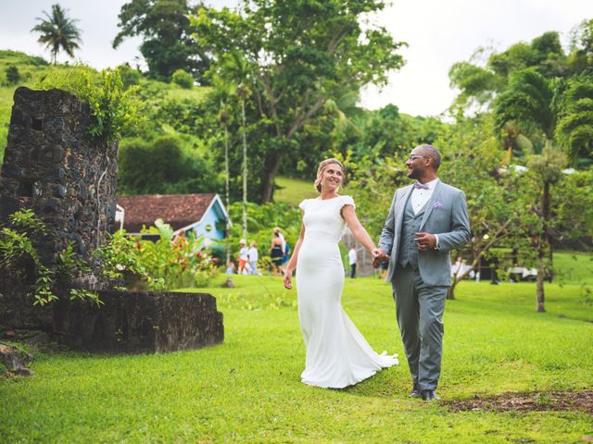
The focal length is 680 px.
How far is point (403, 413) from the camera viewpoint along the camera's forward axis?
225 inches

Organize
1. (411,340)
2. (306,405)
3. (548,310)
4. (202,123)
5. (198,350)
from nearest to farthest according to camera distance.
(306,405)
(411,340)
(198,350)
(548,310)
(202,123)

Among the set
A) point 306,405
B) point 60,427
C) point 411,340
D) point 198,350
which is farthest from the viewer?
point 198,350

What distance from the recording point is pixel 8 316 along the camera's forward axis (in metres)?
7.87

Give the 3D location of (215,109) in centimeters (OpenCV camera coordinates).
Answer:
(-501, -696, 4191)

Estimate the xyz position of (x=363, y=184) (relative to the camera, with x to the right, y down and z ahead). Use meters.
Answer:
(3.18, -1.78, 32.06)

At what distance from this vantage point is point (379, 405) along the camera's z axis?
617 cm

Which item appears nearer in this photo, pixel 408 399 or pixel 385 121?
pixel 408 399

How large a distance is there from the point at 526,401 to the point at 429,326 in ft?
3.65

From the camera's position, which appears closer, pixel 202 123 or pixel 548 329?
pixel 548 329

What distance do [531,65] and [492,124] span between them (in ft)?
107

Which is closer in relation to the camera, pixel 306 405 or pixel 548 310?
pixel 306 405

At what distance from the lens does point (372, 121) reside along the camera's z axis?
2312 inches

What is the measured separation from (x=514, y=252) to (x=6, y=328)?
64.3 feet

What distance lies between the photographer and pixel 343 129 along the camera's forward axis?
171 feet

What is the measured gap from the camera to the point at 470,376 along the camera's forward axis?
26.0 feet

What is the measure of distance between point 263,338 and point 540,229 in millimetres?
13104

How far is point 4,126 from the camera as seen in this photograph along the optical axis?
1916cm

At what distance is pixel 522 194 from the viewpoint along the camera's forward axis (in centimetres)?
2114

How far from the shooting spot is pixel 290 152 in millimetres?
42500

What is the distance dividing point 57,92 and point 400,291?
185 inches

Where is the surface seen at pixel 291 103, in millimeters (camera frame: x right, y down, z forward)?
(-324, -7581, 43156)

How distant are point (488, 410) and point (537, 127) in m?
16.7
